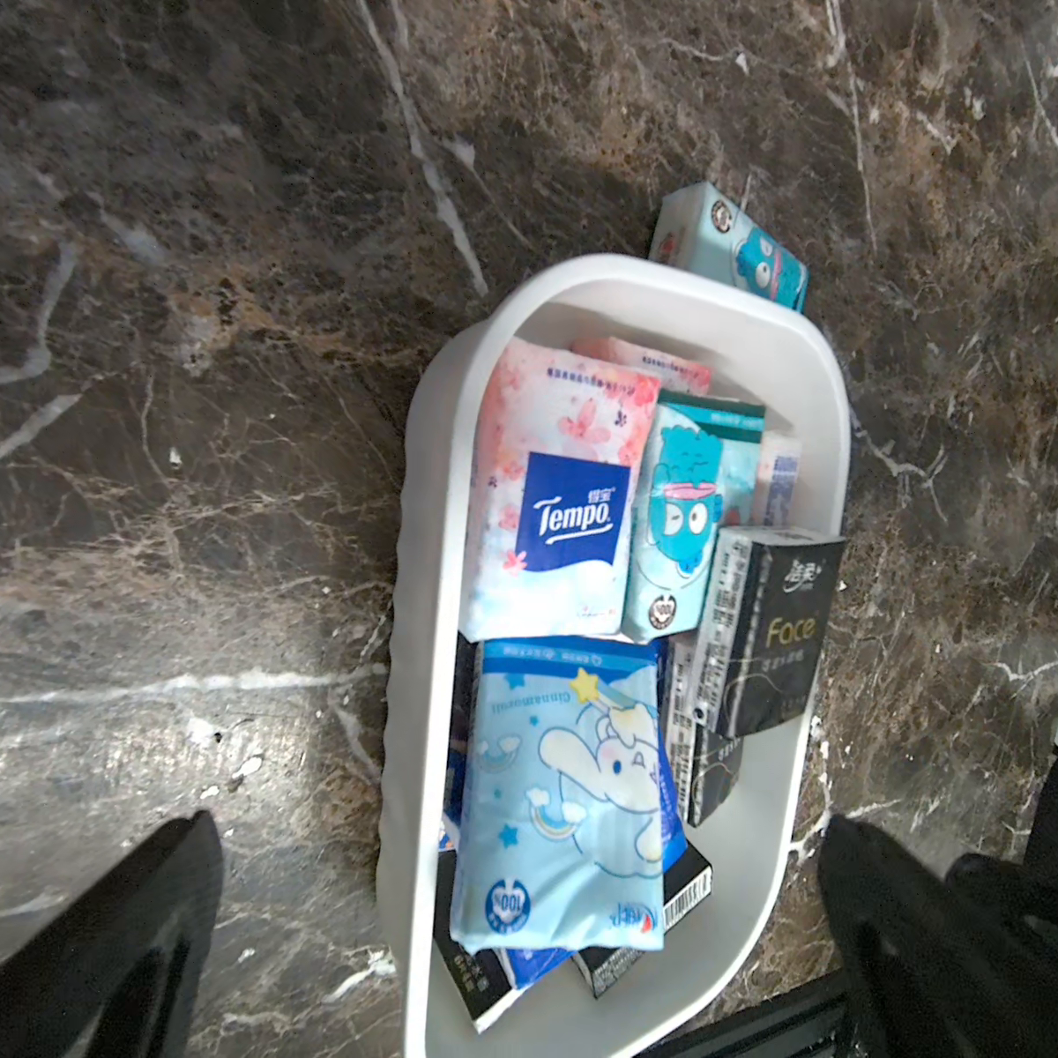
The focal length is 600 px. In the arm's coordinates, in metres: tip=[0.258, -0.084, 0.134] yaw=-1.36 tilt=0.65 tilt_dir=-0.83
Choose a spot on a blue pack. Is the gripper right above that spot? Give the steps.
Blue pack: at (562, 839)
Where the gripper would land: (333, 628)
Gap right in the image ~ 0.043 m
Gap up in the image ~ -0.047 m
Image right, in the arm's axes = (cos(yaw), sin(yaw)) = (cos(-1.36), sin(-1.36)) = (0.209, -0.978)
Image up, in the arm's axes = (-sin(yaw), cos(yaw)) = (0.978, 0.209)
Move = gap right * image right + gap up * image up = 0.043 * (0.209, -0.978) + (-0.047) * (0.978, 0.209) = (-0.037, -0.052) m
Goal = tip + move = (0.258, -0.084) + (-0.037, -0.052) = (0.221, -0.136) m
Length of the move = sqrt((-0.037)**2 + (-0.052)**2) = 0.064 m
Lined up (within 0.02 m)? 0.064 >= 0.02, so no
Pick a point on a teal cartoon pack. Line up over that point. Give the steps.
Teal cartoon pack: at (704, 443)
Where the gripper would land: (333, 628)
Gap right in the image ~ 0.097 m
Gap up in the image ~ 0.056 m
Image right, in the arm's axes = (cos(yaw), sin(yaw)) = (cos(-1.36), sin(-1.36)) = (0.209, -0.978)
Image up, in the arm's axes = (-sin(yaw), cos(yaw)) = (0.978, 0.209)
Move = gap right * image right + gap up * image up = 0.097 * (0.209, -0.978) + 0.056 * (0.978, 0.209) = (0.075, -0.083) m
Goal = tip + move = (0.258, -0.084) + (0.075, -0.083) = (0.333, -0.167) m
Length of the move = sqrt(0.075**2 + (-0.083)**2) = 0.112 m
Lined up before moving (within 0.02 m)? 0.112 >= 0.02, so no
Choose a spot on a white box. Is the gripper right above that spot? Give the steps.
White box: at (633, 299)
Where the gripper would land: (333, 628)
Gap right in the image ~ 0.075 m
Gap up in the image ~ 0.094 m
Image right, in the arm's axes = (cos(yaw), sin(yaw)) = (cos(-1.36), sin(-1.36)) = (0.209, -0.978)
Image up, in the arm's axes = (-sin(yaw), cos(yaw)) = (0.978, 0.209)
Move = gap right * image right + gap up * image up = 0.075 * (0.209, -0.978) + 0.094 * (0.978, 0.209) = (0.108, -0.054) m
Goal = tip + move = (0.258, -0.084) + (0.108, -0.054) = (0.366, -0.138) m
Length of the move = sqrt(0.108**2 + (-0.054)**2) = 0.121 m
Lined up (within 0.02 m)? 0.121 >= 0.02, so no
